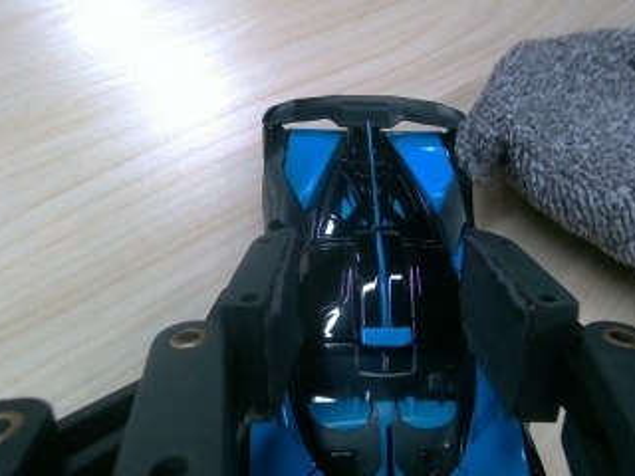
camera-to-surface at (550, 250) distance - 0.152 meters.
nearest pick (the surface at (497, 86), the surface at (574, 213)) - The surface at (574, 213).
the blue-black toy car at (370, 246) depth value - 0.094 meters.
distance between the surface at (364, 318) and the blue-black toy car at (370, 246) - 0.016 meters.
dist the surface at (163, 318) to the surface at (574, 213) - 0.130 meters.
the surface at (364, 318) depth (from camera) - 0.087 meters.
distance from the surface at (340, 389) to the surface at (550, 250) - 0.108 meters.
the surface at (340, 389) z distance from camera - 0.085 meters.
